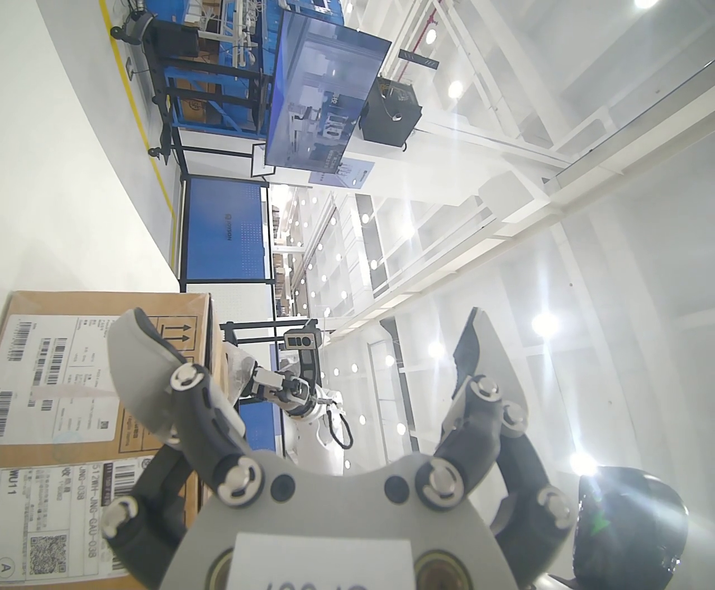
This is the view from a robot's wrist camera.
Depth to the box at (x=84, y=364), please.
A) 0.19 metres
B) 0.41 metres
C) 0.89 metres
A)
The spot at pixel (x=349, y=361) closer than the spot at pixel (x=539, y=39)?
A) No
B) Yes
A)
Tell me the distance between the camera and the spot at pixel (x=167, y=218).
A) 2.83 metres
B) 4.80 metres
A)
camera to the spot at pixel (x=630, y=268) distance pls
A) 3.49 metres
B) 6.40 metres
A)
